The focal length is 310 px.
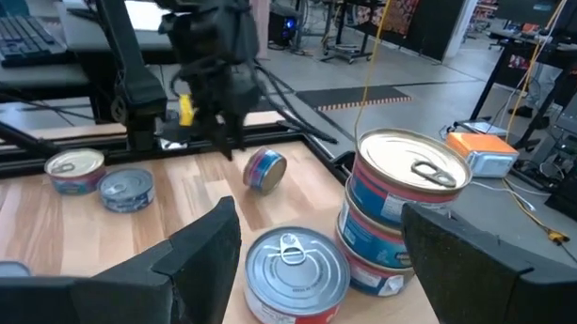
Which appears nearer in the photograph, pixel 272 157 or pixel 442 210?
pixel 442 210

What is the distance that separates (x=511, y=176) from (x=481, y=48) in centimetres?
504.5

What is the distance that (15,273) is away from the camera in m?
0.365

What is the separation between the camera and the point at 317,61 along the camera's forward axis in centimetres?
456.9

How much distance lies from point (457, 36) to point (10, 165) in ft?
19.962

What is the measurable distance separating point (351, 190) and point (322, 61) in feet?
15.235

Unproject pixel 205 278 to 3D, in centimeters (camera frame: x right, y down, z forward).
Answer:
(-2.0, 2.8, 7.4)

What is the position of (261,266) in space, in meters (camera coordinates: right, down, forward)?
(-0.022, 0.084, 0.245)

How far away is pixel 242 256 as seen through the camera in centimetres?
28.5

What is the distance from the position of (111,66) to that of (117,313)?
919mm

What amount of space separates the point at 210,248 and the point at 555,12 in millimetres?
2964

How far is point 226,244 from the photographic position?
87mm

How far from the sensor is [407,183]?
0.198m

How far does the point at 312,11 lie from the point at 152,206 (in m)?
5.661

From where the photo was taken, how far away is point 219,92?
0.416 meters

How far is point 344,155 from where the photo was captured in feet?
2.240

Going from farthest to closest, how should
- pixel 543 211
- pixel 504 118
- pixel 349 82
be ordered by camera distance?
pixel 349 82, pixel 504 118, pixel 543 211

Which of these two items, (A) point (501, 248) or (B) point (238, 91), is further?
(B) point (238, 91)

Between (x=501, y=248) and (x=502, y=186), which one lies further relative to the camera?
(x=502, y=186)

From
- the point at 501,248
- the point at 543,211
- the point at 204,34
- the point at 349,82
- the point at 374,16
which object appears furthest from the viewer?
the point at 374,16

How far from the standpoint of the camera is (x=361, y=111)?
9.814 ft

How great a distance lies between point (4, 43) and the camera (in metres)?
0.825

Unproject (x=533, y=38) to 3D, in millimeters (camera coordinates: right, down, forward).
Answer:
(1837, -926, 2217)
